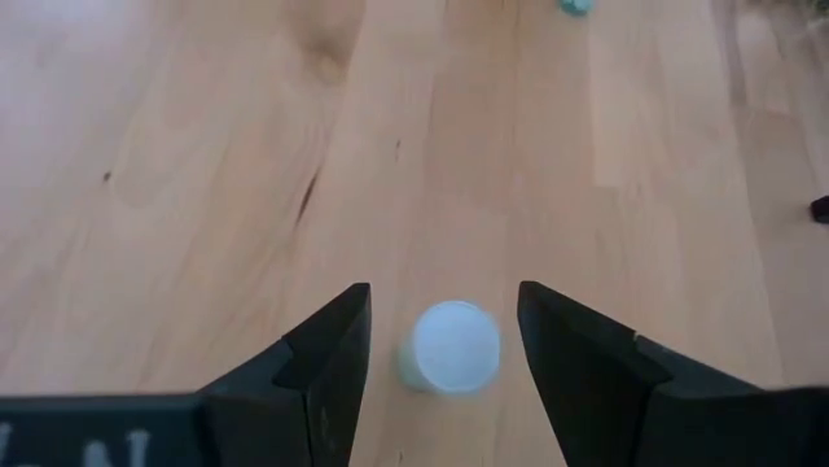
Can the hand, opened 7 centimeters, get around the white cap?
yes
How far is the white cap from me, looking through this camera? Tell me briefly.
Approximately 11.9 centimeters.
